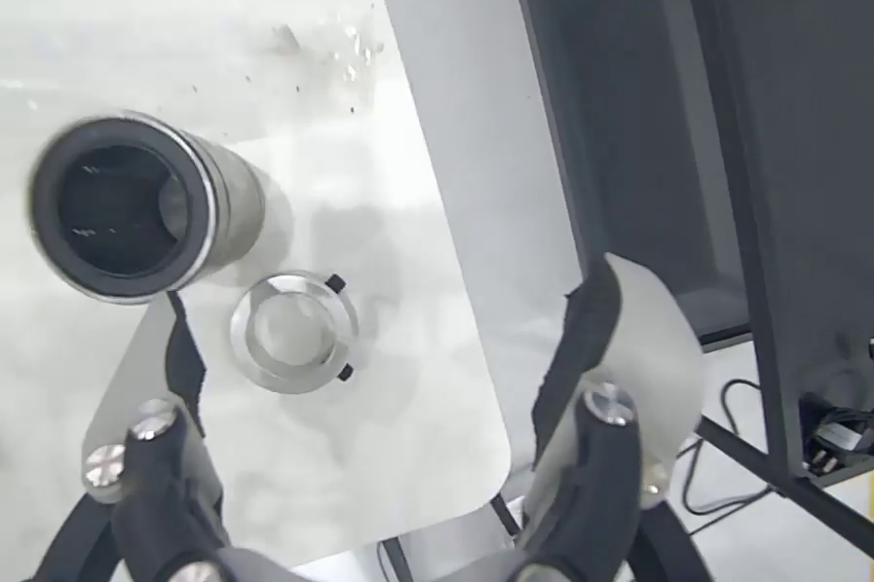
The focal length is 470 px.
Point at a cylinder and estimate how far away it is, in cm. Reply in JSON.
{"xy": [138, 207], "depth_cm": 16.5}
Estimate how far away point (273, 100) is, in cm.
18.1
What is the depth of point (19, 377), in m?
0.20
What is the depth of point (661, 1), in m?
0.71
